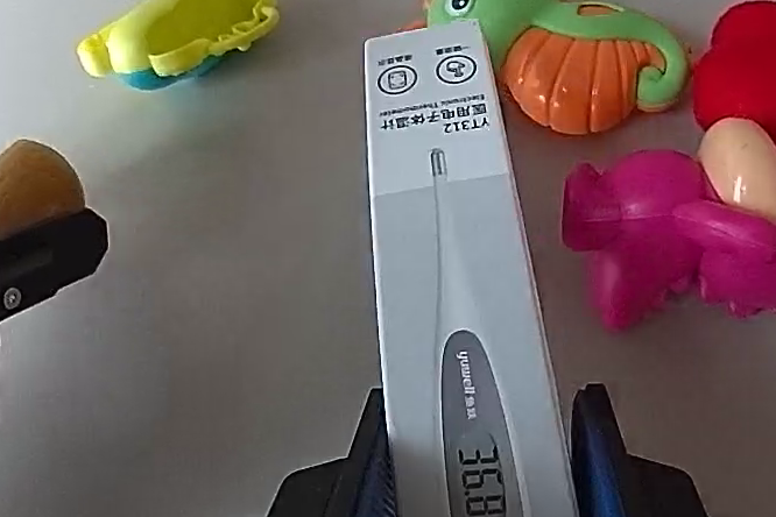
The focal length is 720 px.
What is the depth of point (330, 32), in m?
0.23
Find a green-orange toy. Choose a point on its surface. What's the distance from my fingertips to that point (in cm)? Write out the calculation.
Where the fingertips would meet: at (493, 430), depth ~ 12.9 cm
Green-orange toy: at (576, 68), depth ~ 17.7 cm
Ahead = object depth - fingertip depth = 17.7 - 12.9 = 4.8 cm
Right of the fingertips ~ 2.1 cm
Down from the fingertips ~ -7.8 cm
Straight-line distance = sqrt(ahead**2 + right**2 + down**2) = sqrt(4.8**2 + 2.1**2 + (-7.8)**2) = 9.4 cm
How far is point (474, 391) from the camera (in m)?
0.11
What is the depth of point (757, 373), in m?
0.15
